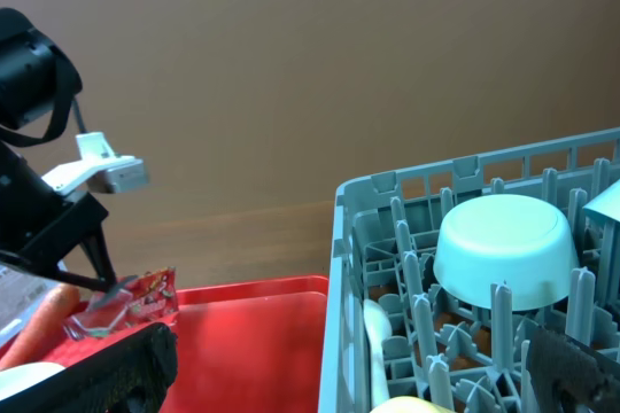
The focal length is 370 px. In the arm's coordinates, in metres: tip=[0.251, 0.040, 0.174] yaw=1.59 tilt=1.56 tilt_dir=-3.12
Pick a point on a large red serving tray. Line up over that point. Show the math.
Large red serving tray: at (248, 325)
Spot straight below the gripper: below the picture
Error right in the picture ≈ -0.151 m
Error up in the picture ≈ 0.230 m
Picture right, in the arm's axes = (cos(yaw), sin(yaw)) = (cos(1.59), sin(1.59)) = (-0.019, 1.000)
Picture up, in the arm's axes = (-sin(yaw), cos(yaw)) = (-1.000, -0.019)
Move = error right × picture right + error up × picture up = -0.151 × (-0.019, 1.000) + 0.230 × (-1.000, -0.019) = (-0.227, -0.155) m
New position = tip + move = (0.251, 0.040) + (-0.227, -0.155) = (0.024, -0.115) m
Distance to move = √((-0.227)² + (-0.155)²) = 0.275 m
Lined up to begin with (within 0.02 m)? 0.275 ≥ 0.02, so no
